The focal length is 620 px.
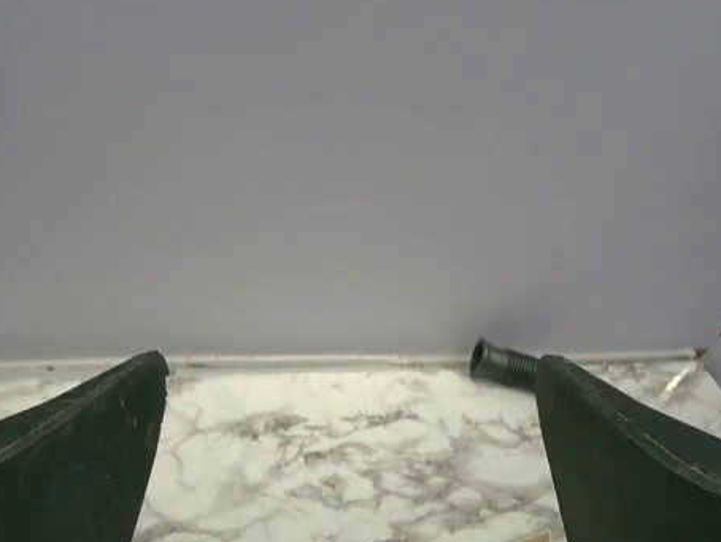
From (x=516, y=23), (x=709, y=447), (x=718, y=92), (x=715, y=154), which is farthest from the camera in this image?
(x=715, y=154)

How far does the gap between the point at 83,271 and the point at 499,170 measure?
466mm

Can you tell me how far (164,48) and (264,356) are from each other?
1.344 ft

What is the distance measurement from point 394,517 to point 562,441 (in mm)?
598

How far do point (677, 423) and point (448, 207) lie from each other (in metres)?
0.629

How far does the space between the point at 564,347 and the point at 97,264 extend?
65.5cm

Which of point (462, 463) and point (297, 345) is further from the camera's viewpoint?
point (297, 345)

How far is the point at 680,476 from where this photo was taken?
3.06 inches

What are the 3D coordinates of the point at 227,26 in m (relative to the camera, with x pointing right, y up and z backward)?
(-0.112, 0.207, -0.534)

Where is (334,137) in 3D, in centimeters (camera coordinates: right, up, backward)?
(-2.6, 13.3, -62.7)

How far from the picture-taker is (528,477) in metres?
0.757

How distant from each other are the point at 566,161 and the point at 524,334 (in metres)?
0.295

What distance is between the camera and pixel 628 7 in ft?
1.962

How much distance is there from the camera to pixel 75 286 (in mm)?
680

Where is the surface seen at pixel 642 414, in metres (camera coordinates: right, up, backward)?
(0.048, -0.024, -0.103)

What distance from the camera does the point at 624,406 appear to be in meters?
0.108

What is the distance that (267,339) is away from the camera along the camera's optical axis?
2.619 ft

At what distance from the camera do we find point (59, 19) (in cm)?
50.4

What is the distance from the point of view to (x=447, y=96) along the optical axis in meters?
0.622

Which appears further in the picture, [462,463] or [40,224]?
[462,463]

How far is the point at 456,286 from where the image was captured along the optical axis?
81.0 cm

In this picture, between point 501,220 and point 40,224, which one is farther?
point 501,220

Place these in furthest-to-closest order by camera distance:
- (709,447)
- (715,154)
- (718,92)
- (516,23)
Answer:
1. (715,154)
2. (718,92)
3. (516,23)
4. (709,447)
